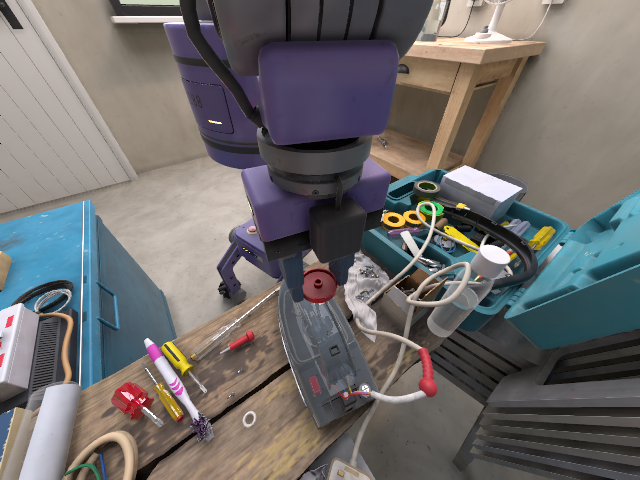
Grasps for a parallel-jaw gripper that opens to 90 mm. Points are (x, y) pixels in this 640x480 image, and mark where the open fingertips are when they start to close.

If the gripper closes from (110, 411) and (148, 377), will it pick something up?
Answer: Yes

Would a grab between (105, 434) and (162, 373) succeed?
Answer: Yes

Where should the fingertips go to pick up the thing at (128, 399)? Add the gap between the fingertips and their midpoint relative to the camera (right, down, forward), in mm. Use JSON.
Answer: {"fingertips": [[119, 425], [158, 386]], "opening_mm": 47, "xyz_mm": [-222, 204, 283]}

